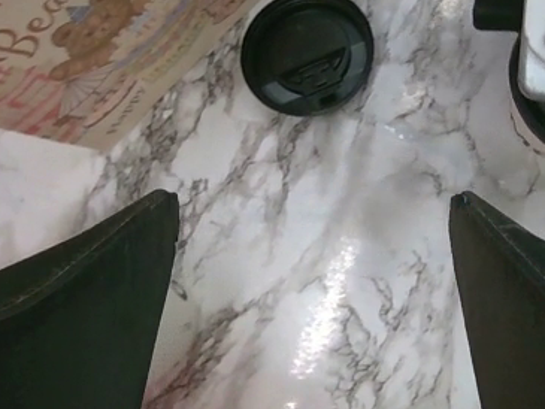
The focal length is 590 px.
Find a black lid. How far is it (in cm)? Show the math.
Position in the image: (308, 44)
Edges: (242, 52), (372, 52)
Apparent size = 372 - 242 = 130 px
True size ~ 9.0 cm
Distance = focal length * true size / apparent size = 590 * 9.0 / 130 = 40.8 cm
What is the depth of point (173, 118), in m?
0.422
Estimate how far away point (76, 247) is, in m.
0.104
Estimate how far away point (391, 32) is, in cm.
41.1
